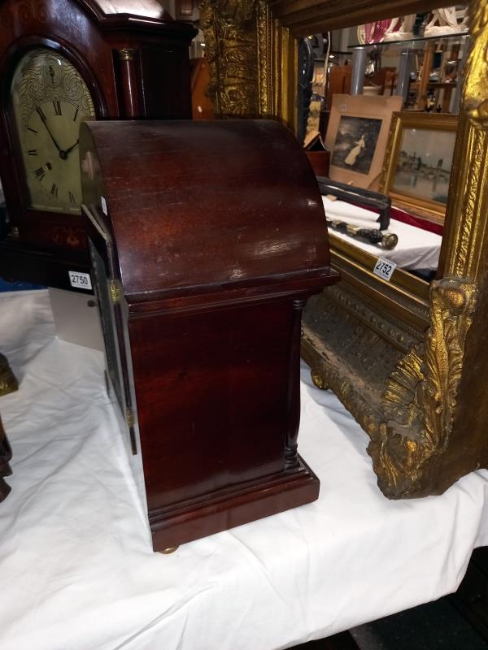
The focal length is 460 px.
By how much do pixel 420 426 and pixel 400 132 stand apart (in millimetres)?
652

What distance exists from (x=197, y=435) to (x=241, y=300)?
0.78ft

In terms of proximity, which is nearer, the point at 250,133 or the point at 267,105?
the point at 250,133

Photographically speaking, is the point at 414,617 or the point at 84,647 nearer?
the point at 84,647

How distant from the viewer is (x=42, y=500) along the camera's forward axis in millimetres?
846

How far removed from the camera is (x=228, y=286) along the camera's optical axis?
2.01 ft

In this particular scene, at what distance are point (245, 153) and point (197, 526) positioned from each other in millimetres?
589

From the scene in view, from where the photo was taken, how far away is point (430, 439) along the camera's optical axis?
0.77 metres

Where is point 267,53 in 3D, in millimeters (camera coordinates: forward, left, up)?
(1129, -56, 663)

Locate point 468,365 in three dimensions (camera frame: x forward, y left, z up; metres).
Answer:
(0.73, -0.35, -0.06)

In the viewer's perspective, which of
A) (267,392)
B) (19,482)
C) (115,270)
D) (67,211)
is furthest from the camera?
(67,211)

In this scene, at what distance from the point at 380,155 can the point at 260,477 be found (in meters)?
0.78

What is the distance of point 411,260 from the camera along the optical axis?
35.9 inches

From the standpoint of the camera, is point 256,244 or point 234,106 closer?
point 256,244

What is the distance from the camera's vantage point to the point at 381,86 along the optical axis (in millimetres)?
1059

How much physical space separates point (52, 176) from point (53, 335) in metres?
0.49

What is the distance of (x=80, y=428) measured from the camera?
104 centimetres

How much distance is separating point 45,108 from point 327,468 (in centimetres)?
100

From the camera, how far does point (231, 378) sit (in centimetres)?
71

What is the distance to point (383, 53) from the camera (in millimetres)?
966

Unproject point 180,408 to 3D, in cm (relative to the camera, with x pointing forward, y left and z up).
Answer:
(69, 10, -12)

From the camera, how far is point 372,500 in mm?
832

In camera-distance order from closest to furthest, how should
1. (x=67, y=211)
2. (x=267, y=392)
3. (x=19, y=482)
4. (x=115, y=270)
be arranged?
(x=115, y=270)
(x=267, y=392)
(x=19, y=482)
(x=67, y=211)
